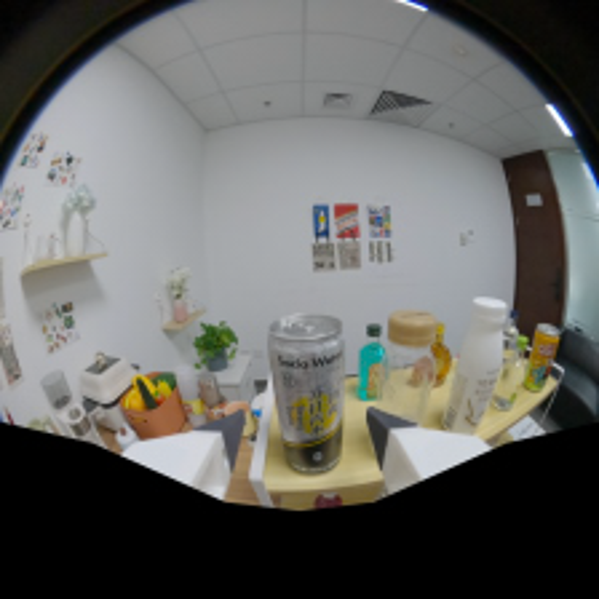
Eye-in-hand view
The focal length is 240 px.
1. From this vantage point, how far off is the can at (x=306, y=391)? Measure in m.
The depth is 0.146 m.
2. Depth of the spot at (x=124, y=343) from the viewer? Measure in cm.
That's 82.8 cm.
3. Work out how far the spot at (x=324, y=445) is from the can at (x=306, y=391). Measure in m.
It's about 0.060 m.
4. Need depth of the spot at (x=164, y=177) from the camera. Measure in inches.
The camera is 44.9 in from the spot at (x=164, y=177).
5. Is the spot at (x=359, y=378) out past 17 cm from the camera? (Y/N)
Y.
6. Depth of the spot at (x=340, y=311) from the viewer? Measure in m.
Looks like 2.028 m.
